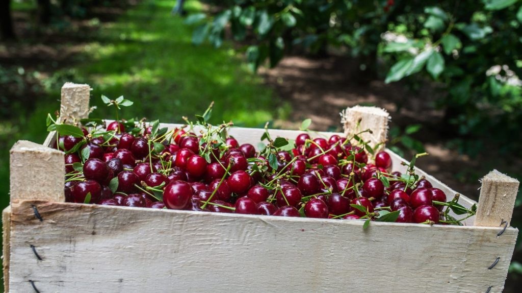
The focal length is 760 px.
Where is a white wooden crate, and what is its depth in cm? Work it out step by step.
Position in the image: (243, 242)
Edges: (6, 234), (510, 252)
Span in the image = sqrt((510 - 6)^2 + (252 - 234)^2) = 504 px
Physical span: about 40.2 cm
Depth = focal length * physical span / span in the image = 760 * 40.2 / 504 = 60.6 cm
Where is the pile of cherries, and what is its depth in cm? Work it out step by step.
Position in the image: (241, 176)
Edges: (66, 163), (444, 195)
Span in the image = sqrt((444 - 66)^2 + (195 - 163)^2) = 379 px
Physical span: about 34.6 cm
Depth = focal length * physical span / span in the image = 760 * 34.6 / 379 = 69.4 cm
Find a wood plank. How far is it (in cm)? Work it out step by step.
Position in the image: (36, 172)
Edges: (15, 143), (58, 201)
Span in the image = sqrt((58 - 15)^2 + (201 - 143)^2) = 72 px
Physical span: about 5.5 cm
Depth = focal length * physical span / span in the image = 760 * 5.5 / 72 = 58.1 cm
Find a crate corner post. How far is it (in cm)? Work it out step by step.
Position in the image: (367, 122)
Edges: (342, 112), (387, 135)
Span in the image = sqrt((387 - 342)^2 + (135 - 112)^2) = 51 px
Physical span: about 5.8 cm
Depth = focal length * physical span / span in the image = 760 * 5.8 / 51 = 86.4 cm
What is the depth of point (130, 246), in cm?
59.4
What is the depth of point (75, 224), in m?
0.59
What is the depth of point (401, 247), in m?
0.61
